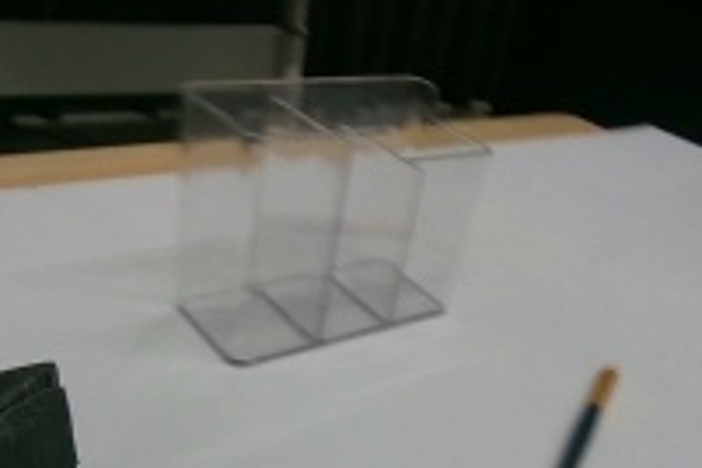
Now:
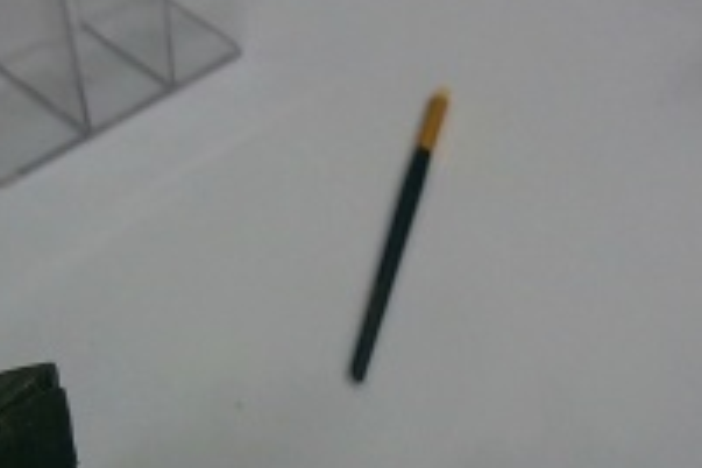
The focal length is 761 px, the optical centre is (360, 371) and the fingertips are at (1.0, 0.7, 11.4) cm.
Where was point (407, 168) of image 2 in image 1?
[579, 417]
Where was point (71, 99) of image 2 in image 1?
[311, 317]
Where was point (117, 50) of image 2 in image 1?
[348, 293]
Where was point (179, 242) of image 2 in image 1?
[378, 435]
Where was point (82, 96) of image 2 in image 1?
[322, 315]
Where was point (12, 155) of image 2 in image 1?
[256, 347]
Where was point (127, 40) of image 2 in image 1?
[359, 288]
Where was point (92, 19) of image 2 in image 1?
[337, 270]
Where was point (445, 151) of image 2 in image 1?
[613, 412]
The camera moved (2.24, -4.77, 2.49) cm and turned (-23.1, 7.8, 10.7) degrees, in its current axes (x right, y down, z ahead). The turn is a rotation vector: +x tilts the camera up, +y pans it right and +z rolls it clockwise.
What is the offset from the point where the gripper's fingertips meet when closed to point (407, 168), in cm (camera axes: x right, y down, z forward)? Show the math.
Match in image 1: (579, 417)
Lens distortion: small
Without the rotation = (579, 417) rotated by (23.1, -7.8, -10.7) degrees = (456, 69)
Disparity in y = 69 - 168 = -99 px
Pixels from centre = 69 - 371 = -302 px
Depth = (focal length · move down - pixels from centre · move ahead) / disparity = (761 · (-4.77) - (-302) · 2.49) / (-99) = (-3629.97 - (-751.98)) / (-99) = -2877.99 / (-99) = 29.1 cm
Right of the camera = (x - centre x) · depth / focal length = (407 - 360) · 29.1 / 761 = 1.8 cm
Down from the camera = (y - centre y) · depth / focal length = (168 - 371) · 29.1 / 761 = -7.8 cm
From the fingertips = (right, down, depth) - fingertips = (1.8, -7.8, 29.1) - (1.0, 0.7, 11.4) = (0.8, -8.5, 17.7) cm
Between the fingers? no
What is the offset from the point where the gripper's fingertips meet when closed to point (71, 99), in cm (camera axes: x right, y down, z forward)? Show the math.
Match in image 1: (311, 317)
Lens distortion: small
Without the rotation = (311, 317) rotated by (23.1, -7.8, -10.7) degrees = (150, 0)
Disparity in y = 0 - 99 = -99 px
Pixels from centre = 0 - 371 = -371 px
Depth = (focal length · move down - pixels from centre · move ahead) / disparity = (761 · (-4.77) - (-371) · 2.49) / (-99) = (-3629.97 - (-923.79)) / (-99) = -2706.18 / (-99) = 27.3 cm
Right of the camera = (x - centre x) · depth / focal length = (71 - 360) · 27.3 / 761 = -10.4 cm
Down from the camera = (y - centre y) · depth / focal length = (99 - 371) · 27.3 / 761 = -9.8 cm
From the fingertips = (right, down, depth) - fingertips = (-10.4, -9.8, 27.3) - (1.0, 0.7, 11.4) = (-11.4, -10.5, 15.9) cm
Between the fingers? no
